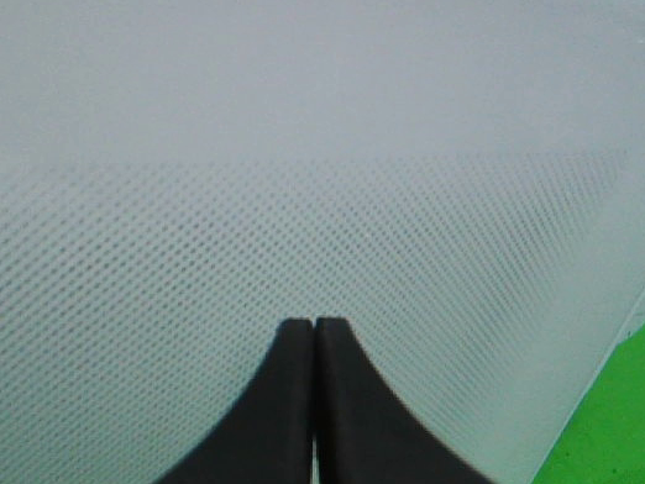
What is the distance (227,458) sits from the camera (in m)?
0.073

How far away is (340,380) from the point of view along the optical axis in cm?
9.3

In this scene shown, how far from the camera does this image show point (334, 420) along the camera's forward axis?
3.30 inches

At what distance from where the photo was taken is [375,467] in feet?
0.234

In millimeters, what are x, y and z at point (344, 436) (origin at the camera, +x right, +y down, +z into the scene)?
(3, 24, 79)

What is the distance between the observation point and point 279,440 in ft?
0.255

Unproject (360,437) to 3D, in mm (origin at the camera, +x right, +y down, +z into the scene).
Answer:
(5, 24, 78)

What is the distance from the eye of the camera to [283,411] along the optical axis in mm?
85

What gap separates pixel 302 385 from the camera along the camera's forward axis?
93 mm

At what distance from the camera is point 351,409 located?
0.085 metres

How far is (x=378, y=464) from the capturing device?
0.072 metres
